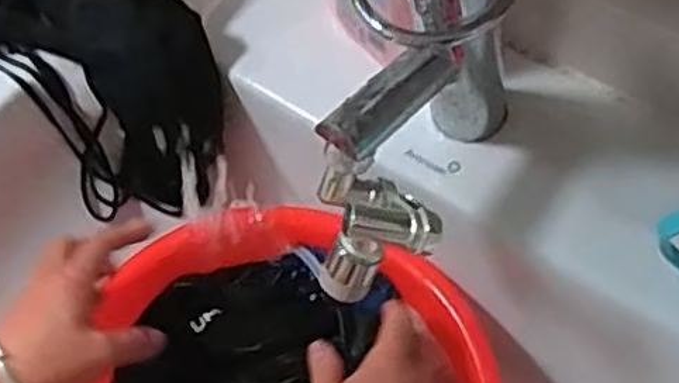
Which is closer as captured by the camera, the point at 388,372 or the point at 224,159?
the point at 388,372

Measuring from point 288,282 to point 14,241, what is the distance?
0.667 feet

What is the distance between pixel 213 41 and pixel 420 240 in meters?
0.28

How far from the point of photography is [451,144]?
1.770ft

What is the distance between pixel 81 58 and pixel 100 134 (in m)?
0.06

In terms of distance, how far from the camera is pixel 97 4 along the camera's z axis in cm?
60.0

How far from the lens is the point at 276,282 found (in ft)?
2.04

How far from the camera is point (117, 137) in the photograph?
63.9 cm

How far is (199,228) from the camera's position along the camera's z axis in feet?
1.99

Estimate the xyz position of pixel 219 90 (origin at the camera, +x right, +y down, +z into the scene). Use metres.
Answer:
(-0.087, -0.072, 0.590)

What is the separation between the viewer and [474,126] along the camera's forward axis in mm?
543

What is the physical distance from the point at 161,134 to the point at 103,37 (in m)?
0.09

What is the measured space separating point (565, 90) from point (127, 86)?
308mm

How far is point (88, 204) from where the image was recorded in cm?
63.6

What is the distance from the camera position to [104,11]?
600 mm

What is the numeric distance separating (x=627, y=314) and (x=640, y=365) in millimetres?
43

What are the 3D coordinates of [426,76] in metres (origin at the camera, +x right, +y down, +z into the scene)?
(0.046, -0.061, 0.438)

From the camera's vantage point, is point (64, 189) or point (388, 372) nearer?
point (388, 372)

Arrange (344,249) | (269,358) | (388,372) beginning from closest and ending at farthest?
(344,249)
(388,372)
(269,358)

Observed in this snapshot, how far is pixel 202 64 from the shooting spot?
0.58 m

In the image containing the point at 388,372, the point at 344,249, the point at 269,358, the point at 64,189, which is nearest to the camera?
the point at 344,249

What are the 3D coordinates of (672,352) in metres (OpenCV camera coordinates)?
(0.205, 0.099, 0.506)

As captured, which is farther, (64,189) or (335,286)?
(64,189)
